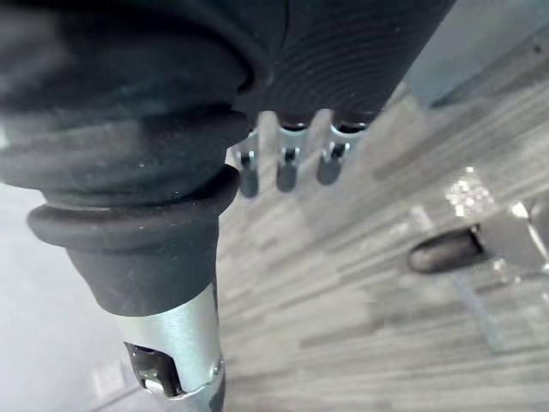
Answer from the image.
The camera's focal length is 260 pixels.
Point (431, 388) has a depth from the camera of 0.527 metres.
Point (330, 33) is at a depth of 0.056 metres.
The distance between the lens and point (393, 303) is 0.570 metres.
